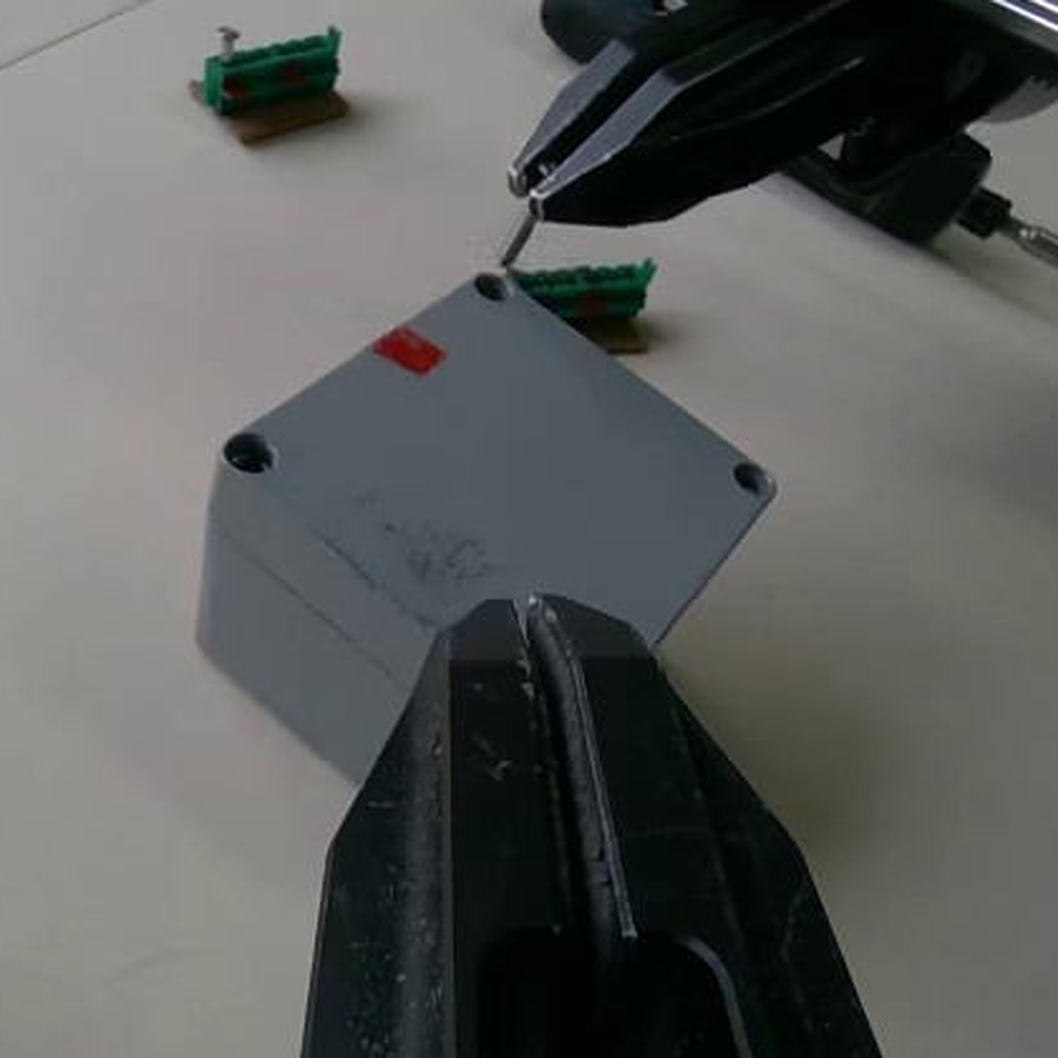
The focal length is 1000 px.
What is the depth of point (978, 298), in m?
0.358
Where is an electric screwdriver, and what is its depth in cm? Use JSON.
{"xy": [991, 220], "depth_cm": 35.0}
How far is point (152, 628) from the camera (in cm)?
19.1
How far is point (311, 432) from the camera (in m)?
0.160
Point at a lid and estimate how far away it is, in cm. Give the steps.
Pixel: (492, 447)
Opposite edges: (339, 371), (656, 639)
Size in pixels = sqrt((656 - 339)**2 + (639 - 371)**2) = 415 px
Real size ~ 6.9 cm
Distance from the camera = focal length * real size / size in pixels = 1000 * 6.9 / 415 = 16.6 cm
